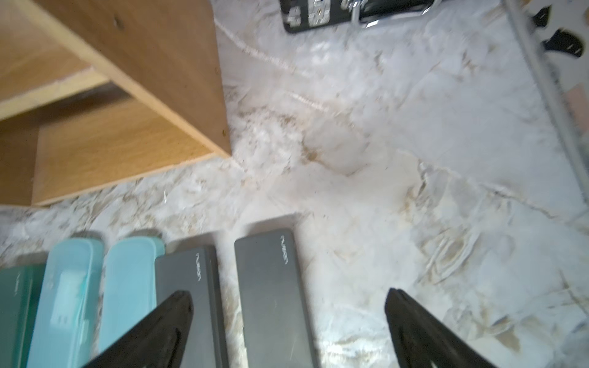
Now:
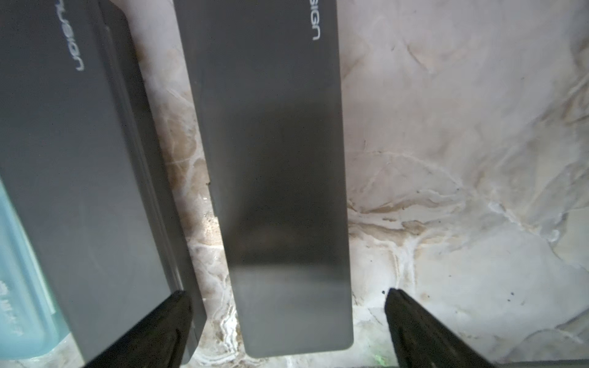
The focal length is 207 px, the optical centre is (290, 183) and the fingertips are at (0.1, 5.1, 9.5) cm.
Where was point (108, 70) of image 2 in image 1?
[208, 278]
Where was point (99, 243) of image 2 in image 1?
out of view
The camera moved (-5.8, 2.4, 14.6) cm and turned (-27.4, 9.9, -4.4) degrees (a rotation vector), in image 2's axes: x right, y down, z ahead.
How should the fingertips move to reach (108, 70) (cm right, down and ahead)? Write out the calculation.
In image 1: (208, 278)
Lens distortion: small, but non-square pixels can throw off triangulation
Depth by eye ≈ 9.3 cm
Right of the camera ≈ -8.2 cm
Down from the camera ≈ -4.7 cm
From the fingertips = (right, down, depth) - fingertips = (-8.2, -4.7, 9.3) - (0.1, 5.1, 9.5) = (-8.3, -9.8, -0.2) cm
Between the fingers? no
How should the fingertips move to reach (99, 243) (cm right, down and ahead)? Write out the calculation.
In image 1: out of view, so can't triangulate
Depth by eye ≈ 11.0 cm
Right of the camera ≈ -10.2 cm
Down from the camera ≈ 3.0 cm
From the fingertips = (right, down, depth) - fingertips = (-10.2, 3.0, 11.0) - (0.1, 5.1, 9.5) = (-10.3, -2.1, 1.5) cm
Between the fingers? no
